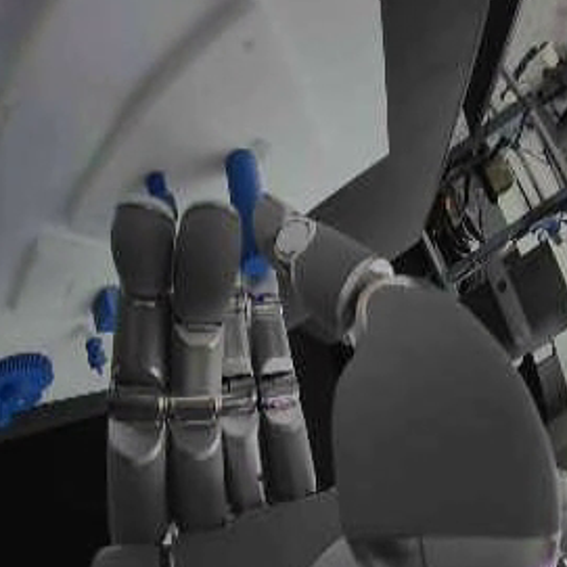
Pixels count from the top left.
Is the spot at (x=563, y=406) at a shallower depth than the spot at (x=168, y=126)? No
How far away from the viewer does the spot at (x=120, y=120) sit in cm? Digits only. 9.6
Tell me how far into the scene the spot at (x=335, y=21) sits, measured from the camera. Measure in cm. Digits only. 10.5
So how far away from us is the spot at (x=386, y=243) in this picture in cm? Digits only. 46.7
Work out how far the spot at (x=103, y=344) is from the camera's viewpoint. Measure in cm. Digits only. 22.4
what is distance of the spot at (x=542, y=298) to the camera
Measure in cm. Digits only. 81.1
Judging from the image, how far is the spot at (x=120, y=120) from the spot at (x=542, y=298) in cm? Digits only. 130.2
